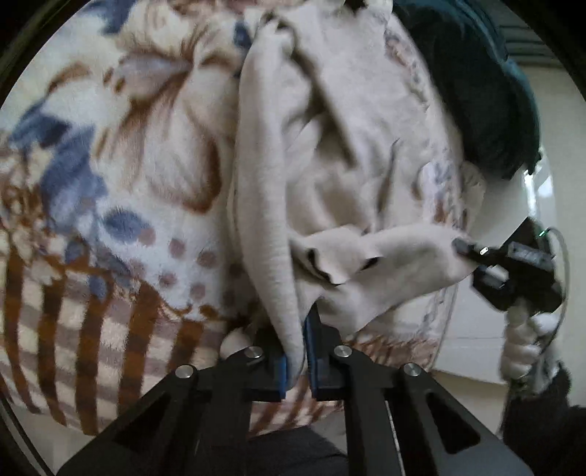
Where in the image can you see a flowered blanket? 110,183
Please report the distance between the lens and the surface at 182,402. 5.3cm
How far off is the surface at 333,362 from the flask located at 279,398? Not in view
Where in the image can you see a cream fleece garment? 341,147
